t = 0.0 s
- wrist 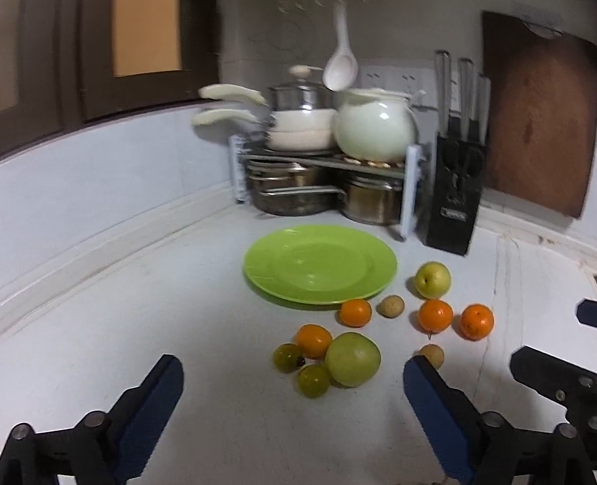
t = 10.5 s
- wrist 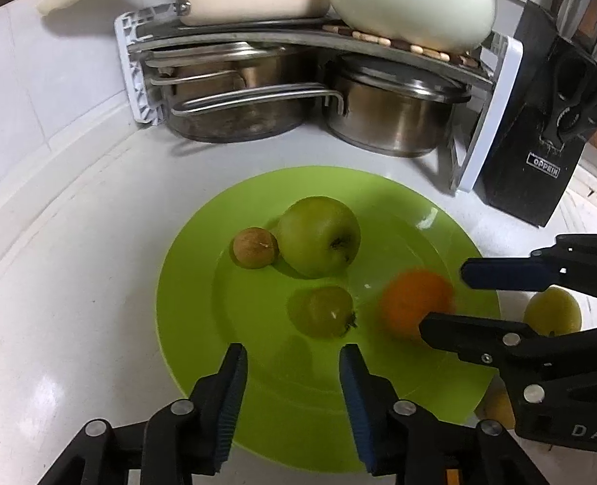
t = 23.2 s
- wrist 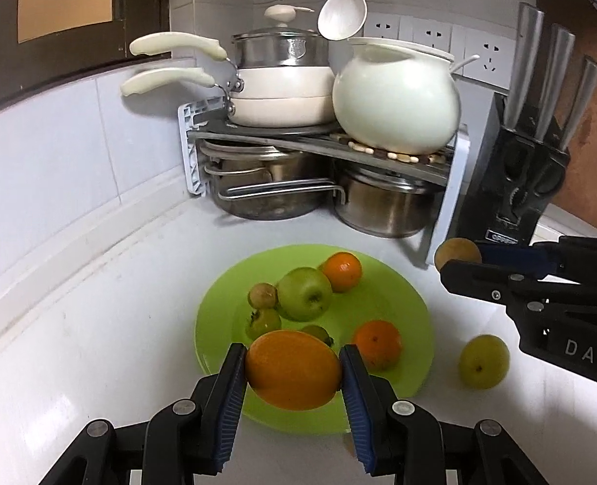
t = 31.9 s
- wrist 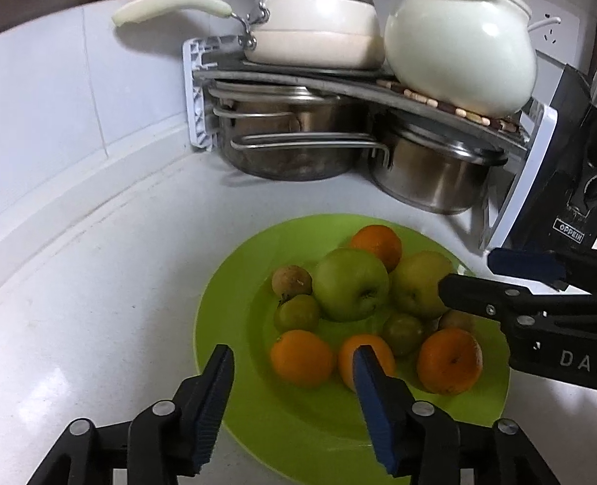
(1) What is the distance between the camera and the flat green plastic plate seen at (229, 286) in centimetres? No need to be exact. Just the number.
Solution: 20
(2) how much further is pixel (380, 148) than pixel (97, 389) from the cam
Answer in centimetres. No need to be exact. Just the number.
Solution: 17
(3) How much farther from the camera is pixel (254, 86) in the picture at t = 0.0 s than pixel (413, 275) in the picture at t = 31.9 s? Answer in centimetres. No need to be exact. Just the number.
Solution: 47
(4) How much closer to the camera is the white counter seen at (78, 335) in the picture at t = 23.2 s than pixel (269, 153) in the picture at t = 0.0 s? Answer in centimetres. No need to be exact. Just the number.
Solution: 35
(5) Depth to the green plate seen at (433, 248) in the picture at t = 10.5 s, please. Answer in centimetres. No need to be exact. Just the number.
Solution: 21
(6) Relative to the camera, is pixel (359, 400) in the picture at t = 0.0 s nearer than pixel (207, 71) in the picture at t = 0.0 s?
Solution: Yes.
